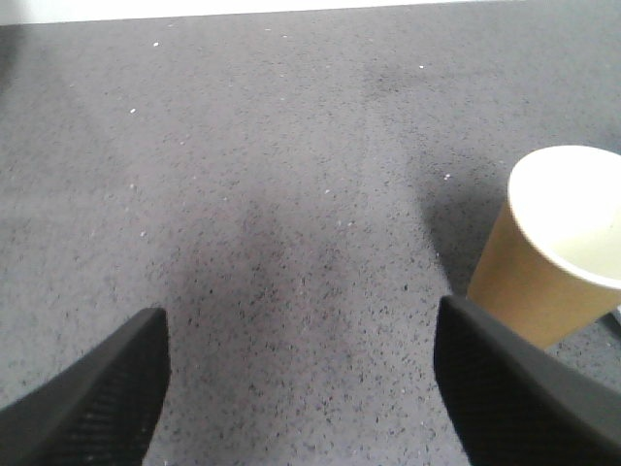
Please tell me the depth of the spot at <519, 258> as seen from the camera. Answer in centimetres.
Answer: 25.6 cm
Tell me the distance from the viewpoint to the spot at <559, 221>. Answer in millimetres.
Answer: 300 mm
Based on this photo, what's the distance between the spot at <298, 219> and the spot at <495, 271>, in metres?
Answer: 0.159 m
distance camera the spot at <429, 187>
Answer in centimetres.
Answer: 41.0 cm
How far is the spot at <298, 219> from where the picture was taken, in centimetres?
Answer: 39.0 cm
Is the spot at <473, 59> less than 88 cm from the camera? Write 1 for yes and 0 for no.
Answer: 1
